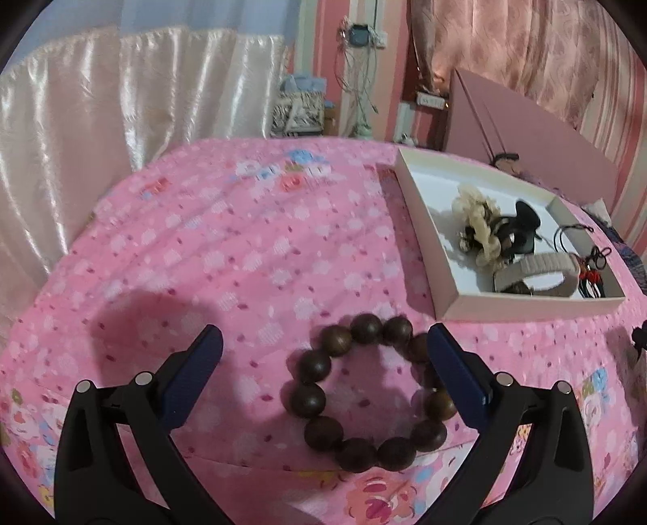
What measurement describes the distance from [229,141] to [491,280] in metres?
0.426

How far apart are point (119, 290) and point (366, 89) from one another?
4.132ft

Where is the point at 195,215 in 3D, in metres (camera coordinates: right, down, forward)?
(-0.119, -0.039, 0.208)

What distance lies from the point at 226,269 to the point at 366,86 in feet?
3.970

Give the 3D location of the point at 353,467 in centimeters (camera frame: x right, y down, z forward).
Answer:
(1.4, 9.5, 8.2)

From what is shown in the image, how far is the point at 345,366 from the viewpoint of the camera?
0.132 m

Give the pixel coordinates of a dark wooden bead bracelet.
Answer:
[368, 393]

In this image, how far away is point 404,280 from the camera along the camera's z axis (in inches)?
7.11

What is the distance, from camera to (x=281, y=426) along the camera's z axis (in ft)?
0.341

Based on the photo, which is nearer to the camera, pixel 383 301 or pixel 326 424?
pixel 326 424

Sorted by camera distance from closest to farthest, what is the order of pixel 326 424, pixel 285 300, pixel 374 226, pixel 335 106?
pixel 326 424 < pixel 285 300 < pixel 374 226 < pixel 335 106

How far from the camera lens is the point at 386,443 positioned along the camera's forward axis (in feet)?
0.298

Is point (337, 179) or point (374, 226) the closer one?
point (374, 226)

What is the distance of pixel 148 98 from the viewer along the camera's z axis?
26.5cm

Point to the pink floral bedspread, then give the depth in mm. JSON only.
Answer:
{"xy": [226, 250], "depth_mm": 174}

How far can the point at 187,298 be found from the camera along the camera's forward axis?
0.146 m

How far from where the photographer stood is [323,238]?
207 mm

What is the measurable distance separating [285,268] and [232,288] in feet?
0.136

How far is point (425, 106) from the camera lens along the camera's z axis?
40.27 inches
